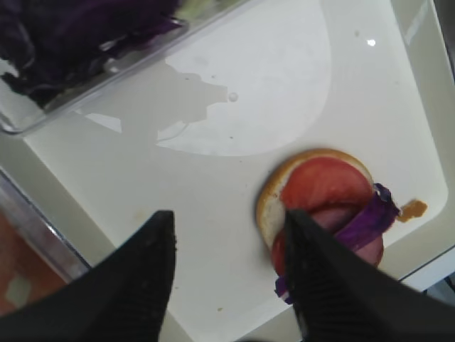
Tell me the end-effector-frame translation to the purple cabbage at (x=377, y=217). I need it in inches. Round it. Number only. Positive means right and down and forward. (4, 2, 3)
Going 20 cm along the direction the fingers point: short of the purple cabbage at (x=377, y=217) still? no
